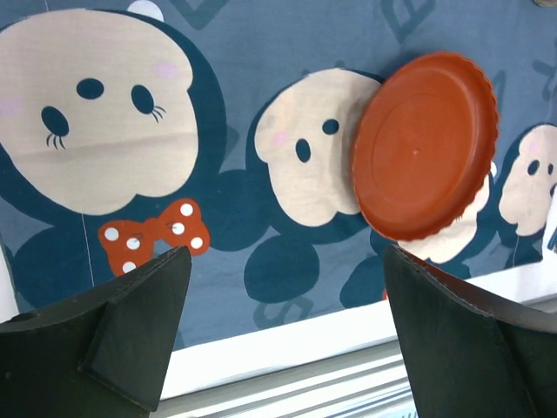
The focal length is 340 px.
Work out how far point column 370, row 212 is from the camera's viewpoint. Around 327 millimeters
Range to point column 432, row 58? Around 291 millimeters
distance from point column 437, row 399 to point column 218, row 235? Around 211 millimeters
Point column 437, row 399 nearer to the lens than point column 98, row 33? Yes
What's the range from the camera to point column 100, row 242? Around 247 millimeters
